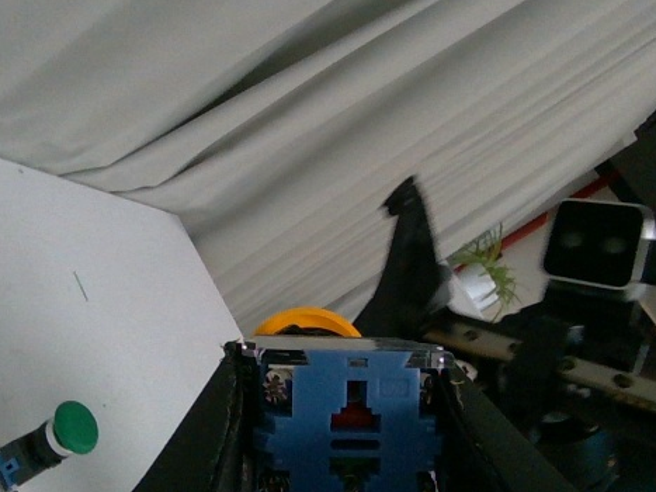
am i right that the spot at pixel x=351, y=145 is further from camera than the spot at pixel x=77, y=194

Yep

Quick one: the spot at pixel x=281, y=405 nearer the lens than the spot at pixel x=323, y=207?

Yep

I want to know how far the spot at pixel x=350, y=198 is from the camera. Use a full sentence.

In this image, the depth of the spot at pixel x=350, y=198 is roughly 1111 mm.

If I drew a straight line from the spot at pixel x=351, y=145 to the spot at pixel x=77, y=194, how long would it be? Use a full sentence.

The segment joining the spot at pixel x=351, y=145 and the spot at pixel x=77, y=194 has a length of 471 mm.

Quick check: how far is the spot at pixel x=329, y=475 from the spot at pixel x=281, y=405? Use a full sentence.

The distance of the spot at pixel x=329, y=475 from the spot at pixel x=281, y=405 is about 13 mm.

